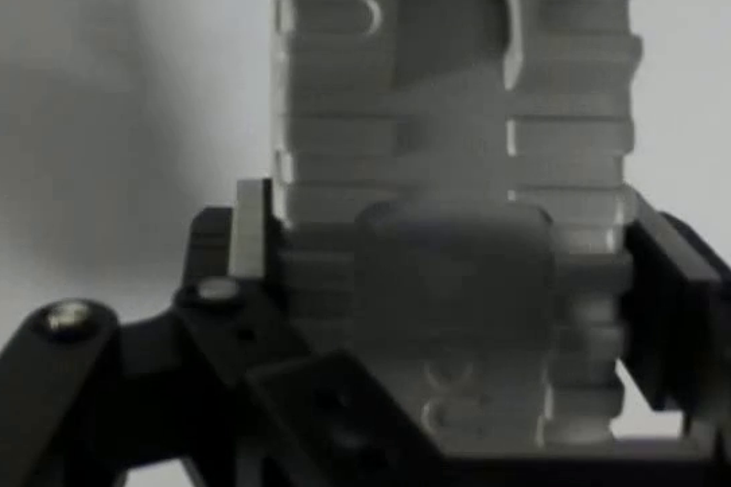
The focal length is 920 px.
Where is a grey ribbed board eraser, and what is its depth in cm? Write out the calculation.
Location: (457, 46)
Endpoints: (273, 169), (622, 169)
Apparent size = 622 - 273 = 349 px
Actual size: about 5.3 cm
Distance from the camera = focal length * actual size / apparent size = 920 * 5.3 / 349 = 14.0 cm
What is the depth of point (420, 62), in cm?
14.0
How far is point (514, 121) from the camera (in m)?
0.140
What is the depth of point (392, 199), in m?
0.141
